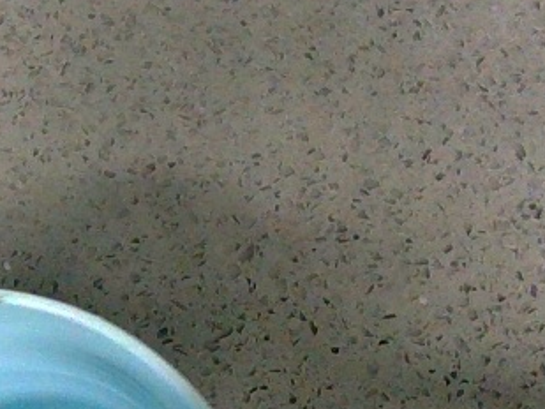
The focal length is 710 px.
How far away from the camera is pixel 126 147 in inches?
7.59

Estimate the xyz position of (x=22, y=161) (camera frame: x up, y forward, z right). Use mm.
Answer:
(12, 192, -70)

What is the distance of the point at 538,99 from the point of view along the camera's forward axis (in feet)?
0.636

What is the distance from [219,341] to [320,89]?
0.240 ft

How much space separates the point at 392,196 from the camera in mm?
186

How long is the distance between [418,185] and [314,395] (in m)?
0.059

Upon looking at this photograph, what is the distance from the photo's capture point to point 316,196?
18.6cm

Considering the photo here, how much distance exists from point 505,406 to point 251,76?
106mm

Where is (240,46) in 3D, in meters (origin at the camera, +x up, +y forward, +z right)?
(0.043, 0.202, -0.009)

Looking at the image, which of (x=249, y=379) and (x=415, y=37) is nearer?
(x=249, y=379)

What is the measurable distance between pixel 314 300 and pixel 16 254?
0.080m

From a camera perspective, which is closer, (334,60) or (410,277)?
(410,277)

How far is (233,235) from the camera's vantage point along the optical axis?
0.183 metres

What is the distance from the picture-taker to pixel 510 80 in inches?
7.72

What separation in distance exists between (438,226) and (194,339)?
67mm

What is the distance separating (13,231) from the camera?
0.607 feet

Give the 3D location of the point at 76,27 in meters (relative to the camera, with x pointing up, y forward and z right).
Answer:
(0.052, 0.207, -0.057)

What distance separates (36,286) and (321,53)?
0.100 m

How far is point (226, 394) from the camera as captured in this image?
6.62 inches

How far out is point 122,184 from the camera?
18.9cm

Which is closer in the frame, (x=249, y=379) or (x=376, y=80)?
(x=249, y=379)
